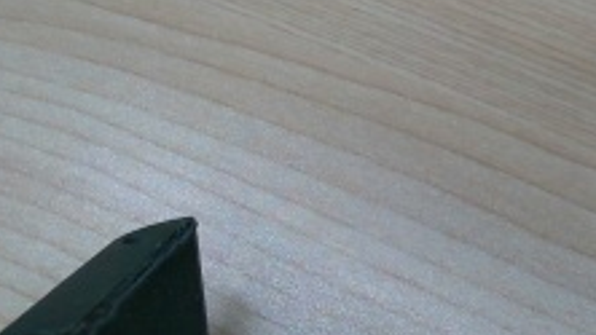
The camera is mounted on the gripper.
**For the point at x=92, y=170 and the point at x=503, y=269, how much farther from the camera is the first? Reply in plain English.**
Roughly 2.6 cm.

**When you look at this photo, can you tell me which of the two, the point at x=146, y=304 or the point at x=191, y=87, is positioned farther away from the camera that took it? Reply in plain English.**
It would be the point at x=191, y=87.

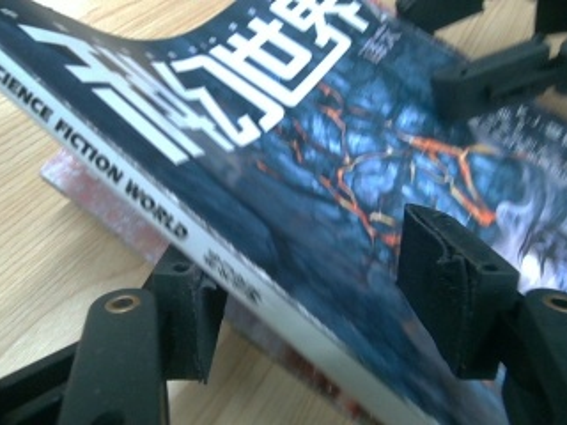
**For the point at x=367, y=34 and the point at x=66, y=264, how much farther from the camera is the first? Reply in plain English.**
Roughly 4.5 cm.

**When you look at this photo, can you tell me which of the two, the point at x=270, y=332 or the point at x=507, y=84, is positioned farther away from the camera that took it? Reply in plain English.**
It would be the point at x=507, y=84.

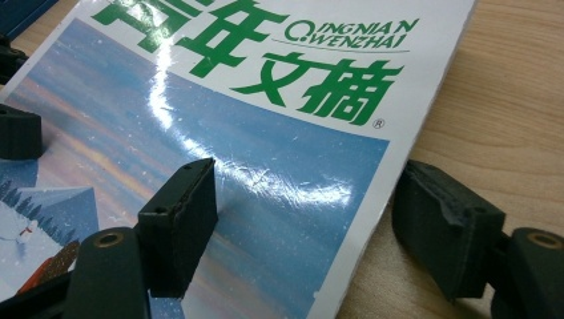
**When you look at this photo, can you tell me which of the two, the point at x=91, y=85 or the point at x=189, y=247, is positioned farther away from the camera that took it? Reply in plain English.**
It would be the point at x=91, y=85.

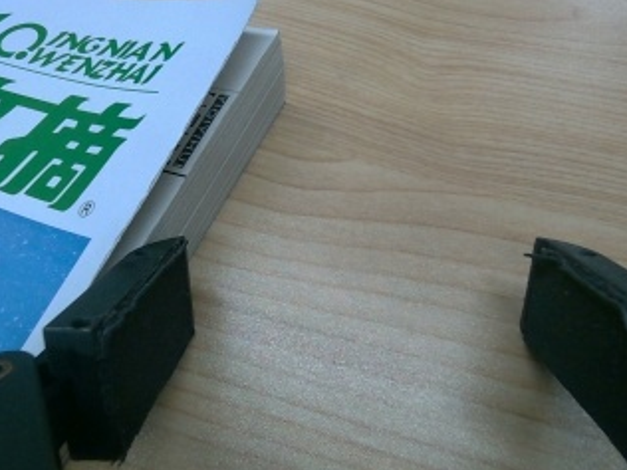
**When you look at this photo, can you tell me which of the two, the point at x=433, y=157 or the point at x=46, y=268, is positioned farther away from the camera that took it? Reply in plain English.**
It would be the point at x=433, y=157.

